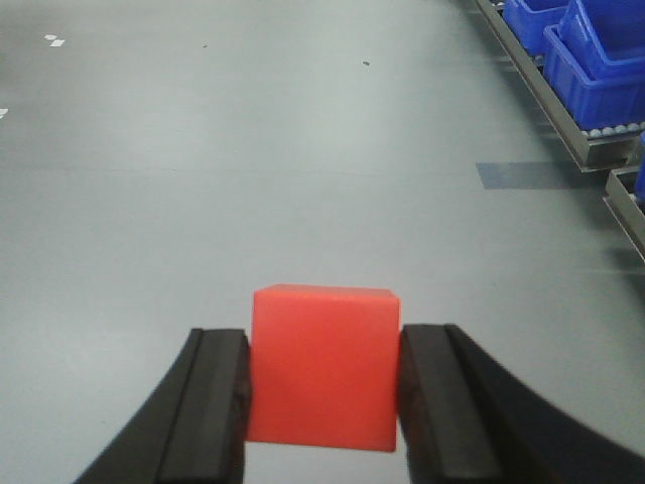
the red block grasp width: 3.2cm
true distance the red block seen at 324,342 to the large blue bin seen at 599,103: 176.4cm
